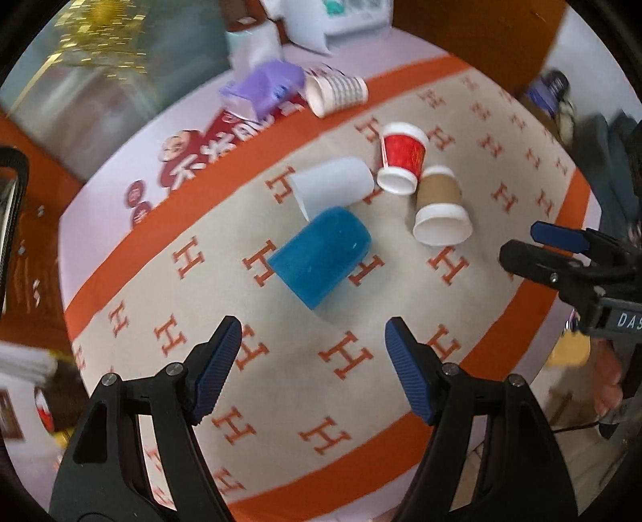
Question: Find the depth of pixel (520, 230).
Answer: 0.302 meters

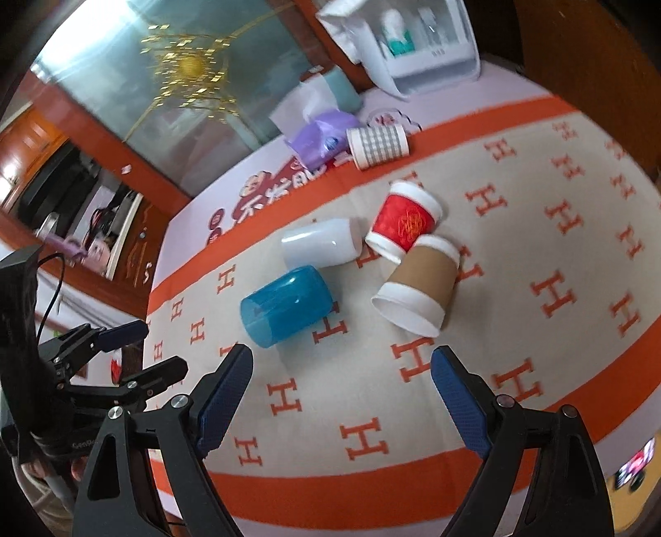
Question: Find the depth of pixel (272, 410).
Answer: 0.304 meters

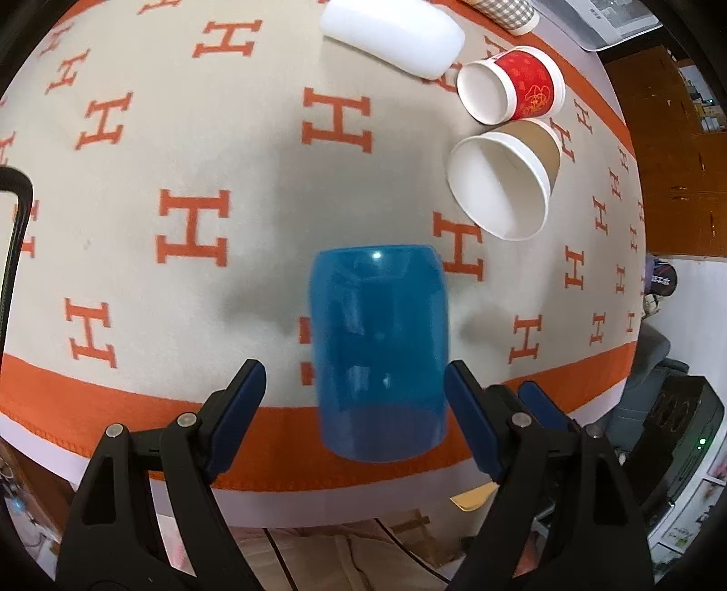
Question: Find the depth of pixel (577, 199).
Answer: 0.242 meters

